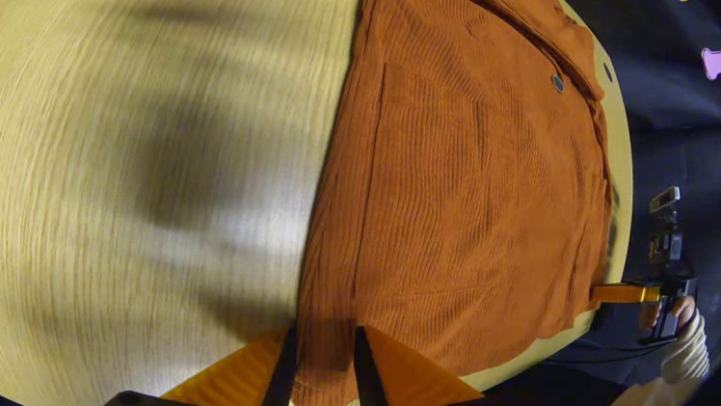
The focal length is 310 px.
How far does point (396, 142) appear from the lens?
157mm

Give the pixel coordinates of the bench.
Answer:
(97,145)

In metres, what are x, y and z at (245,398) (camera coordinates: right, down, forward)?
(-0.035, 0.071, 0.075)

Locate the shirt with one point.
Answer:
(472, 184)

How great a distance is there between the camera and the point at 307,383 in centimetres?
13.9

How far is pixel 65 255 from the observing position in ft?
0.269

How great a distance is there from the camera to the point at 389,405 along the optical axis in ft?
0.255

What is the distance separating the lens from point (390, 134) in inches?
6.10

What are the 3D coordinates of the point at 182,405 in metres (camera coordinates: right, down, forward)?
(-0.050, 0.067, 0.059)

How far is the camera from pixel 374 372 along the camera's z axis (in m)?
0.100

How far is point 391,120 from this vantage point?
15.5cm

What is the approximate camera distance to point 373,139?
151 millimetres
